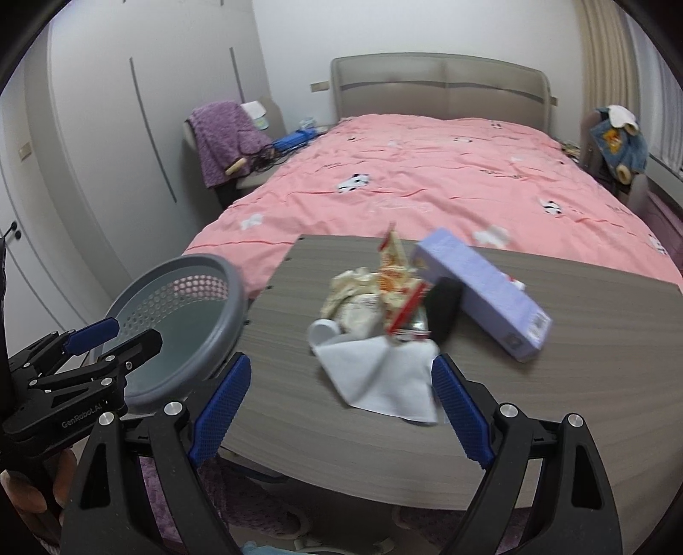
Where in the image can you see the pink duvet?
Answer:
(427, 184)
